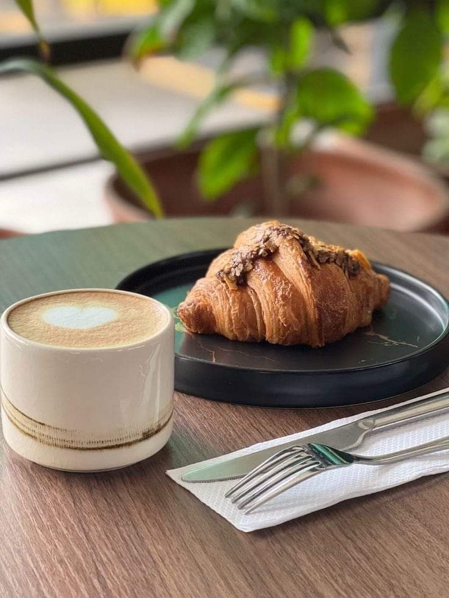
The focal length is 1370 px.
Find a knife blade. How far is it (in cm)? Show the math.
Position in the image: (254, 459)
Edge pixels: (185, 481), (351, 426)
Size in pixels = sqrt((351 - 185)^2 + (481 - 426)^2) = 175 px
Physical size: about 9.1 cm
Distance from the camera = focal length * physical size / size in pixels = 1370 * 9.1 / 175 = 71.2 cm
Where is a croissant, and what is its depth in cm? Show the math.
Position in the image: (283, 289)
Edge pixels: (186, 297), (388, 284)
Size in pixels = sqrt((388 - 186)^2 + (297 - 284)^2) = 202 px
Physical size: about 12.2 cm
Distance from the camera = focal length * physical size / size in pixels = 1370 * 12.2 / 202 = 82.7 cm
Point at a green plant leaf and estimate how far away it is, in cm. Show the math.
Position in the image: (326, 105)
Edge pixels: (284, 111), (366, 100)
Size in pixels = sqrt((366 - 284)^2 + (111 - 100)^2) = 83 px
Physical size: about 10.0 cm
Distance from the camera = focal length * physical size / size in pixels = 1370 * 10.0 / 83 = 165.1 cm
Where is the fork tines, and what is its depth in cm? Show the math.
Position in the image: (273, 477)
Edge pixels: (232, 501), (313, 454)
Size in pixels = sqrt((313 - 232)^2 + (501 - 454)^2) = 94 px
Physical size: about 4.8 cm
Distance from the camera = focal length * physical size / size in pixels = 1370 * 4.8 / 94 = 70.0 cm
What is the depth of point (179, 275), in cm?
94.7
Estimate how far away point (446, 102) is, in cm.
222.1
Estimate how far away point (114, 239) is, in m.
1.04
